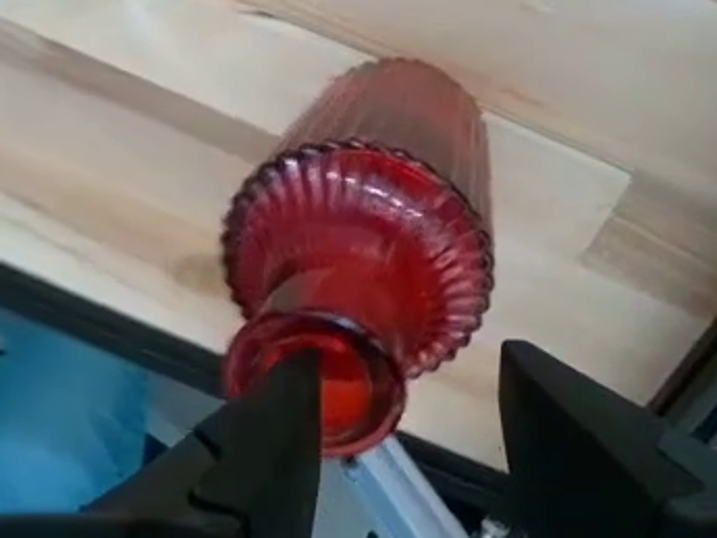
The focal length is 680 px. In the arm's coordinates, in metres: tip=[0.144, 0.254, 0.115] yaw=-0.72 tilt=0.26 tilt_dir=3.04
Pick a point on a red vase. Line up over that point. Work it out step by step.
Red vase: pixel (360, 214)
Spot straight below the gripper: (421, 323)
Offset right in the image ~ -0.016 m
Offset up in the image ~ 0.010 m
Image right, in the arm's axes = (cos(yaw), sin(yaw)) = (cos(-0.72), sin(-0.72)) = (0.752, -0.659)
Image up, in the arm's axes = (-sin(yaw), cos(yaw)) = (0.659, 0.752)
Move = offset right * image right + offset up * image up = -0.016 * (0.752, -0.659) + 0.010 * (0.659, 0.752) = (-0.005, 0.018) m
Target = tip + move = (0.144, 0.254) + (-0.005, 0.018) = (0.139, 0.272) m
Length of the move = sqrt((-0.005)**2 + 0.018**2) = 0.019 m
Lined up to begin with (within 0.02 m)? 0.019 < 0.02, so yes
